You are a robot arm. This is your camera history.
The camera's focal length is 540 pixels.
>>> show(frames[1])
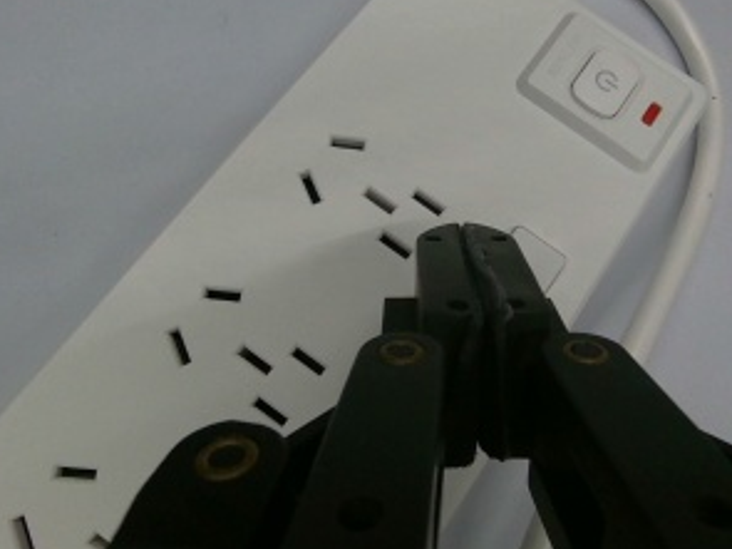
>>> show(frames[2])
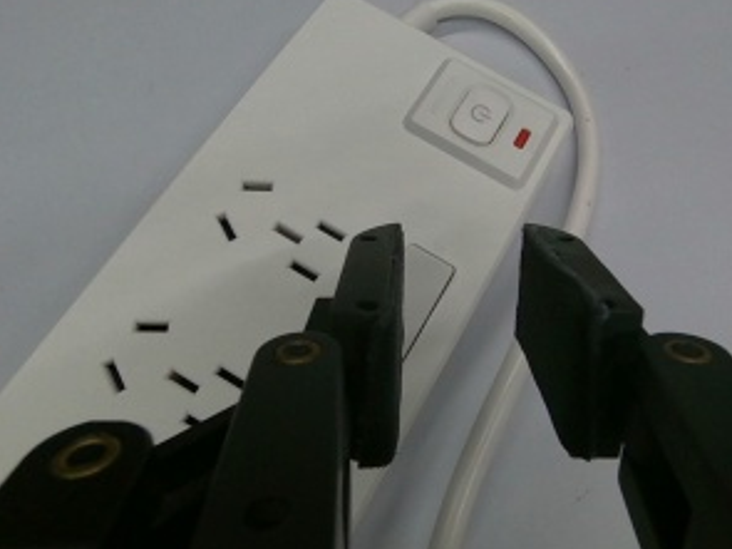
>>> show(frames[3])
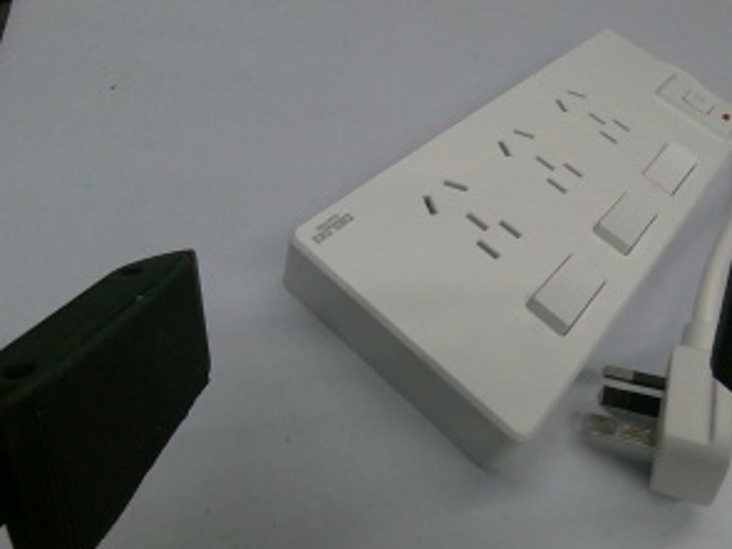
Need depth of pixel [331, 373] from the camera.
6.3 in
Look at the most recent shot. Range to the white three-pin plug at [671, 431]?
5.1 in
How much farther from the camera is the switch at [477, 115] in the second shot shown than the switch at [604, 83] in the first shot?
1.0 in
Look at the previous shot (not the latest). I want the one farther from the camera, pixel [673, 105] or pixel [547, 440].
pixel [673, 105]
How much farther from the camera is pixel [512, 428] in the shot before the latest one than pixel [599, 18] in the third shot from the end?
0.8 in
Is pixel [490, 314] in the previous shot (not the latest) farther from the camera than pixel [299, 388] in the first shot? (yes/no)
yes
